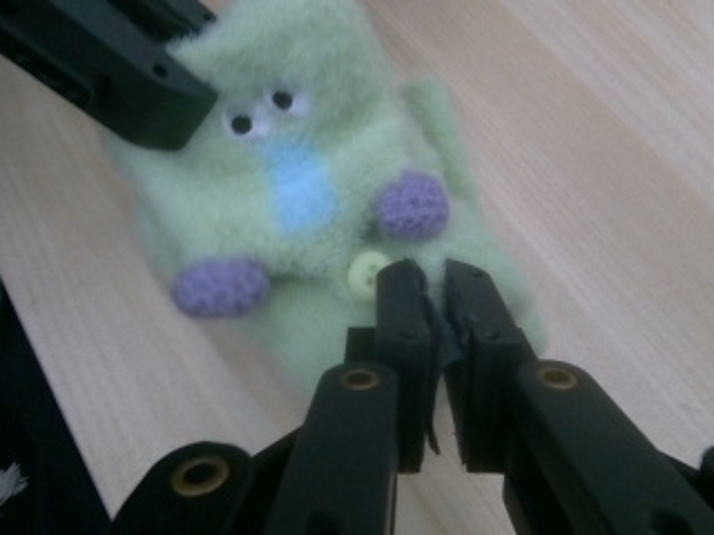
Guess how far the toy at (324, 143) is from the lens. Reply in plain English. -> The photo places the toy at (324, 143) at a depth of 93 millimeters.
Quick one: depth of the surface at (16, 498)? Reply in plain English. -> The distance between the lens and the surface at (16, 498) is 224 millimeters.
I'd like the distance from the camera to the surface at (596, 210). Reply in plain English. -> Measured from the camera, the surface at (596, 210) is 146 millimeters away.
